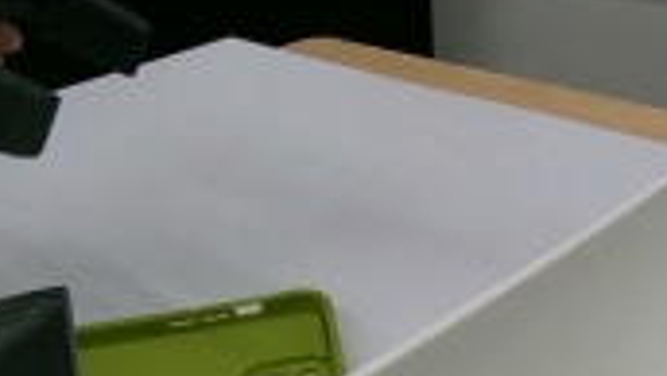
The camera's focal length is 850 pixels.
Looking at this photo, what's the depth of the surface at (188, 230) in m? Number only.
0.447
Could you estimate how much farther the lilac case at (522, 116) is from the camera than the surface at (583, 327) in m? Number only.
not found
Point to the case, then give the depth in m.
(199, 370), 0.326 metres
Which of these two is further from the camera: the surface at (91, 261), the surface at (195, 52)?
surface at (195, 52)
